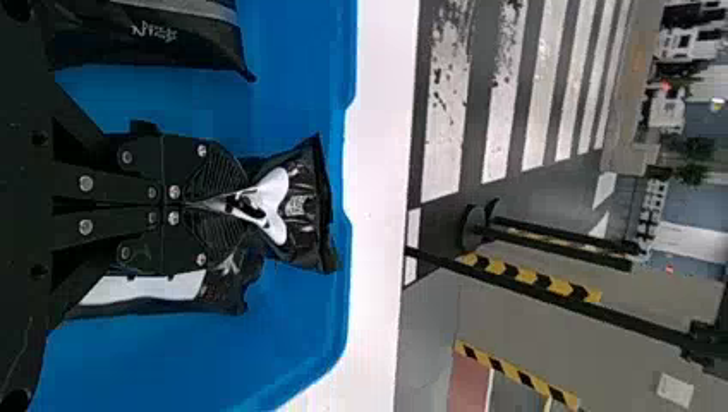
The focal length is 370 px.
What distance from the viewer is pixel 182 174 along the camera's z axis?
15.9 centimetres

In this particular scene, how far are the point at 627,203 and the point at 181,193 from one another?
1063.1 centimetres

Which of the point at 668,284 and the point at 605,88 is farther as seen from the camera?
the point at 605,88

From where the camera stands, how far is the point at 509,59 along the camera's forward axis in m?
2.396

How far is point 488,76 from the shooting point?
2225 mm

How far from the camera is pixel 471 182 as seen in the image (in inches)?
92.09

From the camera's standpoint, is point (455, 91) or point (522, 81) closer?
point (455, 91)

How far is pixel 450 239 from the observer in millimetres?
2279

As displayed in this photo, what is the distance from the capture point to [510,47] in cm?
237.0

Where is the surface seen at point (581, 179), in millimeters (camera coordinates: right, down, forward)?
(2785, -324, 4747)

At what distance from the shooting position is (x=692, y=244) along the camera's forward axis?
9.667 m

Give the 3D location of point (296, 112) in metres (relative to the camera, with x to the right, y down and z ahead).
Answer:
(-0.048, -0.065, 0.261)

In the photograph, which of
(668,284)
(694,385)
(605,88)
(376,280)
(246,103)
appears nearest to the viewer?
(246,103)

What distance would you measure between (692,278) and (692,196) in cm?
989.8

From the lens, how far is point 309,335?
0.959ft

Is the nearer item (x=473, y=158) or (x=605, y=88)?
(x=473, y=158)

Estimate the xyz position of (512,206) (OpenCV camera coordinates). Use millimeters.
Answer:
(1200, 19, 3008)

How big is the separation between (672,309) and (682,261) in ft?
34.970

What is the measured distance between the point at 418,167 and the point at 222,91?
5.348 feet

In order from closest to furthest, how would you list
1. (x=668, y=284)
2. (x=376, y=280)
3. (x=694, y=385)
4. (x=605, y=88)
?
1. (x=376, y=280)
2. (x=694, y=385)
3. (x=668, y=284)
4. (x=605, y=88)

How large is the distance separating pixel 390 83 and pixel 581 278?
222.9cm

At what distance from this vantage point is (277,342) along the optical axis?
0.949 ft

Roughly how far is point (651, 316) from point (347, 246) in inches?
85.25
